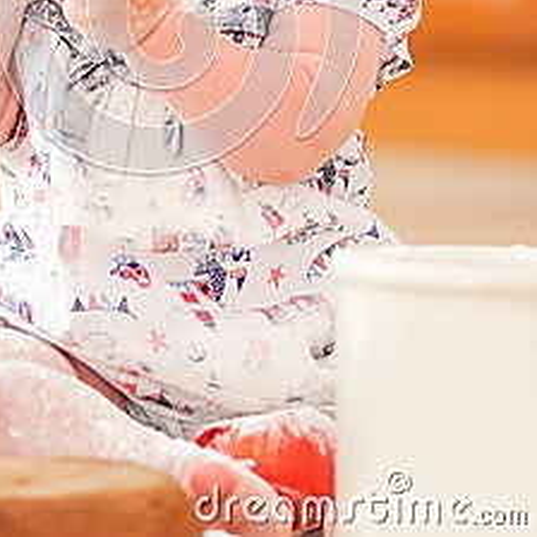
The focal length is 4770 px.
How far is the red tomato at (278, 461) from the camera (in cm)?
213.6
